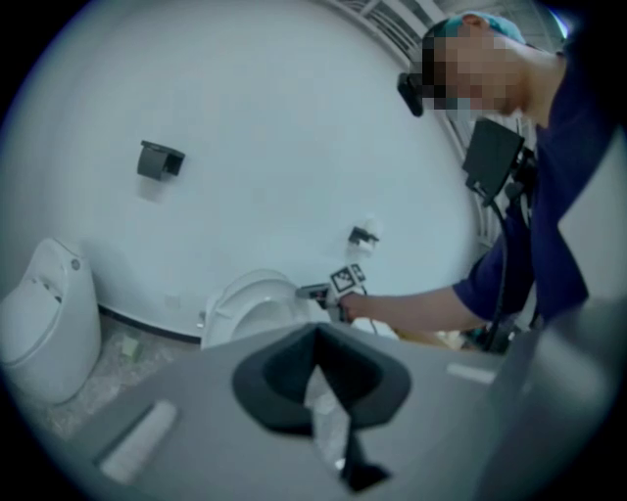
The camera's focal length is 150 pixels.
Distance, pixel (442, 219) to pixel (342, 170)? (Unit: m)
About 1.429 meters, straight-line.
Let me check the distance from pixel (202, 240) to pixel (378, 220). (Unit: m)
Around 0.982 meters.
Pixel (442, 219) is how far from the camera? (Unit: m)
Its depth is about 1.342 meters.
Estimate the real-world distance between pixel (364, 121) and pixel (369, 188). (Unit: m)
My estimate is 0.405 meters.
I want to know how far pixel (421, 291) is from the camera. (Unit: m)
Approximately 1.712 meters.
depth of pixel (202, 240)
(Unit: m)
Estimated at 0.595 meters.
